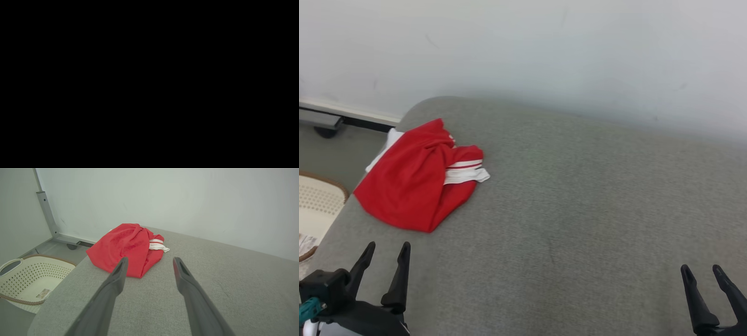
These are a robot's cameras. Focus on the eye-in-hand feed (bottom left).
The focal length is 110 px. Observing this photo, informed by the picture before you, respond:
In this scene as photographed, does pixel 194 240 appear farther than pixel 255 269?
Yes

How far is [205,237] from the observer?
0.64 metres

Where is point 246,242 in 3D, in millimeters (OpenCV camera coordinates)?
(547, -34, 618)

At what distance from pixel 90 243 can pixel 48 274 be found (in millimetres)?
306

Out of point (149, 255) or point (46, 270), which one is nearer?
point (149, 255)

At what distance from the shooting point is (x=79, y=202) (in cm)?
66.3

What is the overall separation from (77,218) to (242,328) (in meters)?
0.88

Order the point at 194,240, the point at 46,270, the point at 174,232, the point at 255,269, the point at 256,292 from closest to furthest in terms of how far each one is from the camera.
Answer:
the point at 256,292 < the point at 255,269 < the point at 194,240 < the point at 174,232 < the point at 46,270

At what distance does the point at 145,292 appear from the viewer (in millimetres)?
231

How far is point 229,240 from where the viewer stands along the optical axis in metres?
0.63

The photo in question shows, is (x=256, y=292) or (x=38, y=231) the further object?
(x=38, y=231)

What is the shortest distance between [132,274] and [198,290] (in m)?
0.20

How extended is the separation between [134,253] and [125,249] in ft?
0.08

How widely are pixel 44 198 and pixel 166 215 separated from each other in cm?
70.1

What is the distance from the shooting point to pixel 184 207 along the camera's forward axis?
1.899 feet

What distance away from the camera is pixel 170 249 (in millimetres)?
349

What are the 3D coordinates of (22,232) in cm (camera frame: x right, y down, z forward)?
(-65.4, -8.4, 56.1)

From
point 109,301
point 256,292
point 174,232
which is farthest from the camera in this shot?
point 174,232

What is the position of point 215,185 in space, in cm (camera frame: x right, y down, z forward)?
(30.3, -28.7, 50.9)

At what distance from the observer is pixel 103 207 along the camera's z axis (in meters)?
0.65

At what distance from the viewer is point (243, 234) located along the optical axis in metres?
0.60

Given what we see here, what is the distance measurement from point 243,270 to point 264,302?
0.310ft

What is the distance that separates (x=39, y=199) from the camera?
24.11 inches
